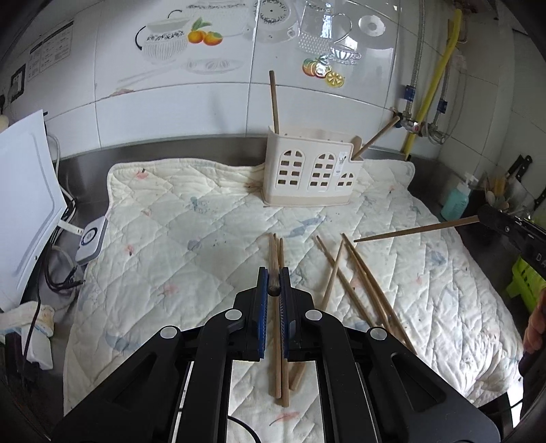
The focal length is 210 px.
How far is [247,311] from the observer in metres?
0.080

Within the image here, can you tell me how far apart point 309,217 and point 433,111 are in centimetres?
49.2

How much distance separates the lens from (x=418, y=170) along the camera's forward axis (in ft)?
1.752

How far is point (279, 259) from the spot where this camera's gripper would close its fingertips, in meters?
0.165

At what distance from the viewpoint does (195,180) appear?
393mm

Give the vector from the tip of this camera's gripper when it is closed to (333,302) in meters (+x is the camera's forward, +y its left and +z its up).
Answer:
(0.118, -0.075, -0.071)

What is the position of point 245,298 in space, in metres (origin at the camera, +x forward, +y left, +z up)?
(0.091, 0.014, -0.036)

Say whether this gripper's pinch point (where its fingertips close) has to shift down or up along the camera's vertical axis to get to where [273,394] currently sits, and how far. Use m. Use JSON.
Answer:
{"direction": "down", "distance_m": 0.135}

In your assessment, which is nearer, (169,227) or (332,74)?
(169,227)

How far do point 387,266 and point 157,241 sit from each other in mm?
370

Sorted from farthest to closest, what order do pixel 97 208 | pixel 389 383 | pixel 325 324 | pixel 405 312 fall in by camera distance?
pixel 97 208 → pixel 405 312 → pixel 325 324 → pixel 389 383

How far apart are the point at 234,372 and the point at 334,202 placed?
1.204 ft

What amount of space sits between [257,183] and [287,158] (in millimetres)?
107

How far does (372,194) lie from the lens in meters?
0.498

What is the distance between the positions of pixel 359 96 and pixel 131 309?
1.881 feet

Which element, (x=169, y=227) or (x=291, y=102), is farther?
(x=291, y=102)

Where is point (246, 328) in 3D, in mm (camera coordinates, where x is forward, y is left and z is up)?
(70, 11, -40)

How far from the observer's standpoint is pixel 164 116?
0.333m

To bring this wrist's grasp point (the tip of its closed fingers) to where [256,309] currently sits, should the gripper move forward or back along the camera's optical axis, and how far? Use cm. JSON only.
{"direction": "back", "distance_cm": 5.2}

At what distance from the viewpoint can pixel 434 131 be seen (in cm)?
43.0

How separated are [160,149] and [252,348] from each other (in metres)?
0.404

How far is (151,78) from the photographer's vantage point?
0.274 meters

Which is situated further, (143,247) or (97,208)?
(97,208)

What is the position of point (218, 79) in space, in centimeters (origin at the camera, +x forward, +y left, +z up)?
(31.8, 10.5, 26.1)

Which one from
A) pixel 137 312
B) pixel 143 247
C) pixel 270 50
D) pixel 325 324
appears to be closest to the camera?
pixel 325 324

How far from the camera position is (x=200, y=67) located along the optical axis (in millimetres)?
292

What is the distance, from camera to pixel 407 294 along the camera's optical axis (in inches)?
10.25
